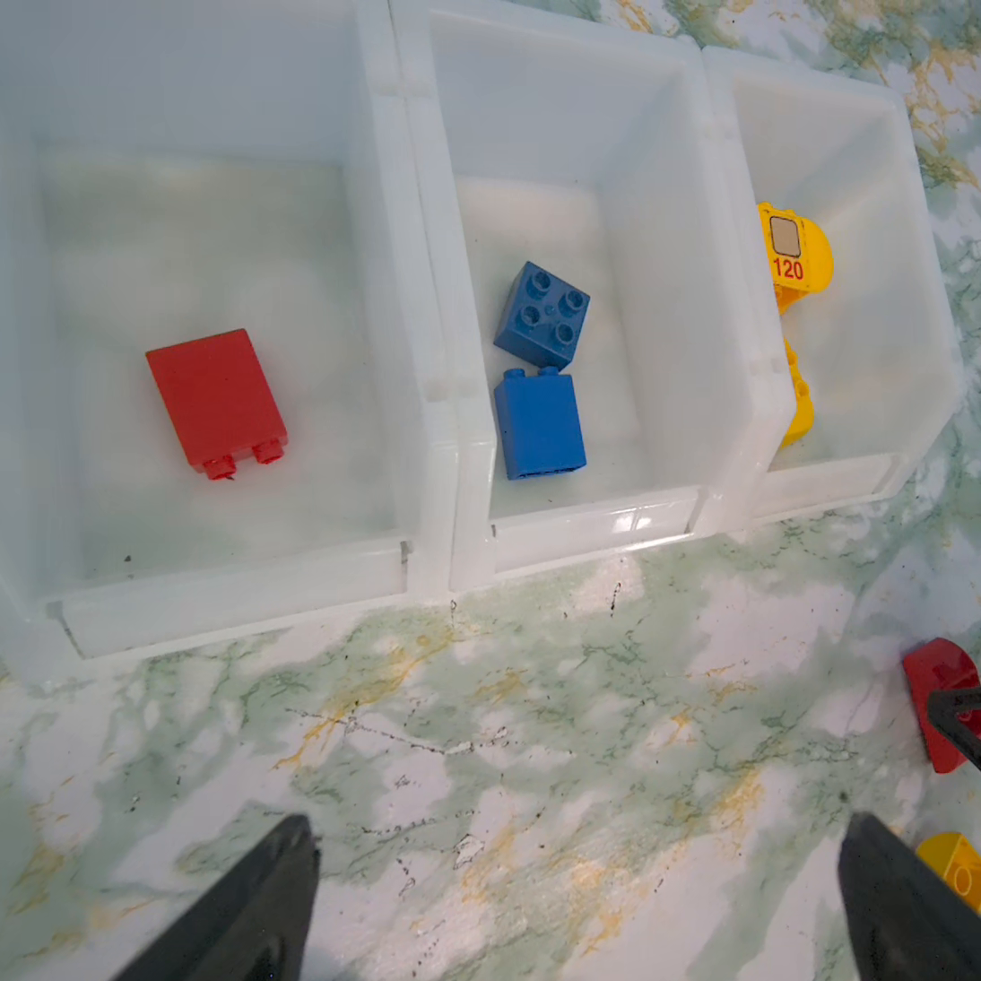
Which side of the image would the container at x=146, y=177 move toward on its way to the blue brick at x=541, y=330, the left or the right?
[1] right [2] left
[1] right

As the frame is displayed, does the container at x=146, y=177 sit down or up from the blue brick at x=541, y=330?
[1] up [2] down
[1] up

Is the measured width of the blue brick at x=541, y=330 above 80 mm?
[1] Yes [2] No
[2] No

